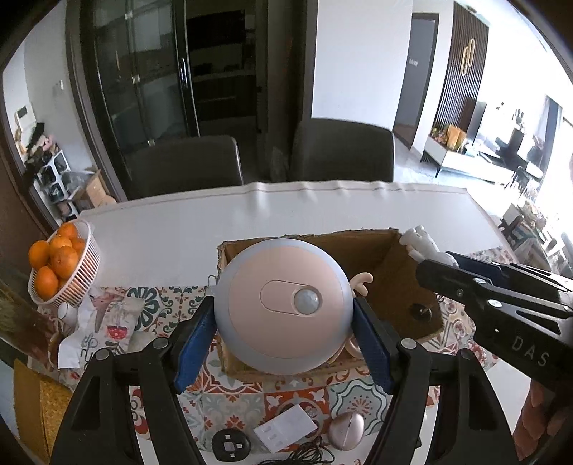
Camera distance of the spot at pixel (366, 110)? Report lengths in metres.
1.152
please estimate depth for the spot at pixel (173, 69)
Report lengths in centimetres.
88.4
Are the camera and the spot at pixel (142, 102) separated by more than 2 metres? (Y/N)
N
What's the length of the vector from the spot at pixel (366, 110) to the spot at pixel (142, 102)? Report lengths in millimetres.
1459
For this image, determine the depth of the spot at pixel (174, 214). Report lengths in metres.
0.500
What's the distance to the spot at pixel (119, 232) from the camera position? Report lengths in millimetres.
460
